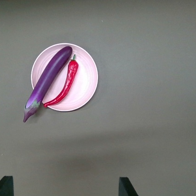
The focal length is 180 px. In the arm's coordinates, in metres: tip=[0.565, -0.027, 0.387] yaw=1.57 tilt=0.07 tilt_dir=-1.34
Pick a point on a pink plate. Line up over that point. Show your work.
Pink plate: at (86, 83)
Where the gripper would land: (83, 119)
Offset right in the image ≈ 0.009 m
Offset up in the image ≈ 0.111 m
Image right, in the arm's axes = (cos(yaw), sin(yaw)) = (cos(1.57), sin(1.57)) = (0.001, 1.000)
Image up, in the arm's axes = (-sin(yaw), cos(yaw)) = (-1.000, 0.001)
Move = offset right × image right + offset up × image up = 0.009 × (0.001, 1.000) + 0.111 × (-1.000, 0.001) = (-0.111, 0.009) m
Target = tip + move = (0.565, -0.027) + (-0.111, 0.009) = (0.454, -0.018) m
Distance to move = √((-0.111)² + 0.009²) = 0.111 m
Lined up to begin with (within 0.02 m)? 0.111 ≥ 0.02, so no
